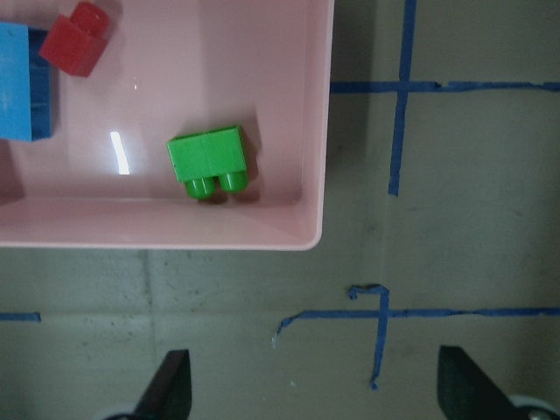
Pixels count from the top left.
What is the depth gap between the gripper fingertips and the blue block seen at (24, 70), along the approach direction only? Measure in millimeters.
approximately 190 mm
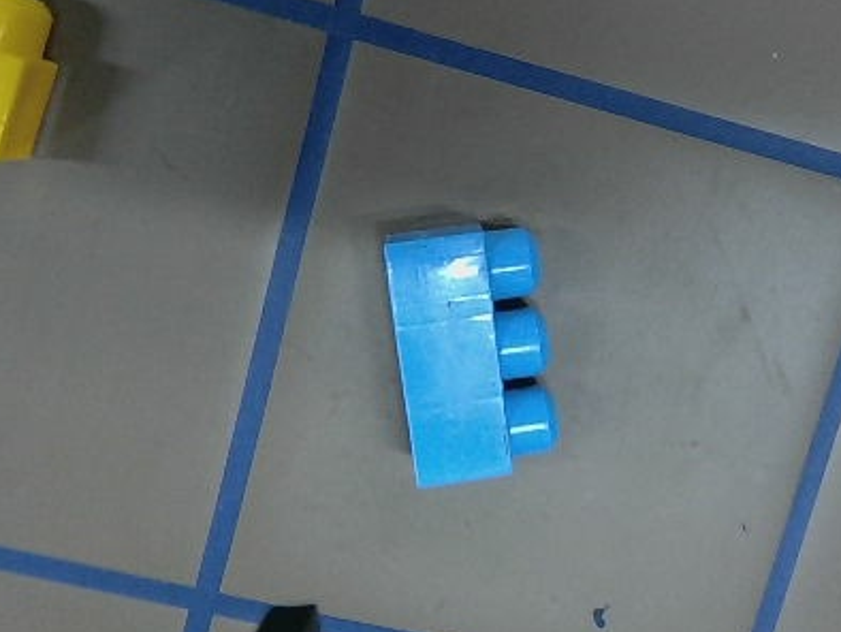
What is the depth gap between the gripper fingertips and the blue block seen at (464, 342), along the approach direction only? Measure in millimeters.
approximately 214 mm
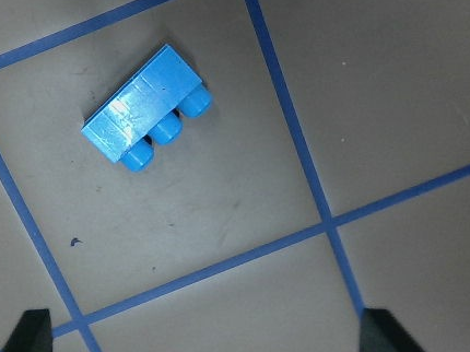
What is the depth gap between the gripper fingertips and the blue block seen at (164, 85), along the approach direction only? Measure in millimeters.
approximately 233 mm
